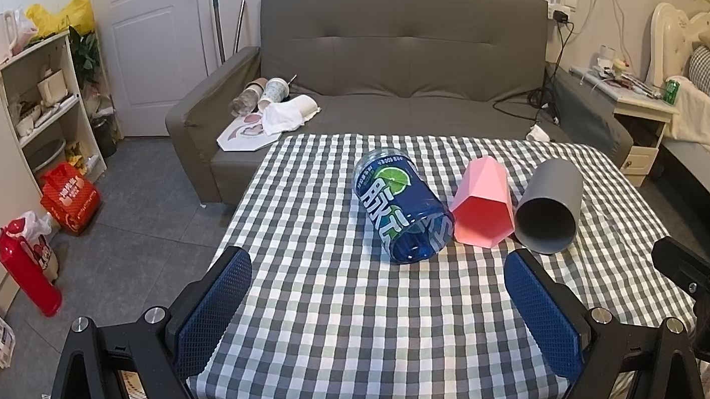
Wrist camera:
For a two-finger grasp, how wide is the blue printed cup @ <400, 203>, in mm?
Around 61 mm.
What does the blue printed cup @ <400, 203> measure lengthwise, in mm?
Around 120 mm.
Between the pink faceted cup @ <484, 203> and the blue printed cup @ <400, 203>, how far is it, in mm?
Around 81 mm.
Distance between the checked tablecloth @ <369, 321> and the grey sofa @ <404, 55> please
Answer in mm.
Around 1029 mm.
Which is nearer to us in this shot, the grey sofa @ <404, 55> or the checked tablecloth @ <369, 321>?
The checked tablecloth.
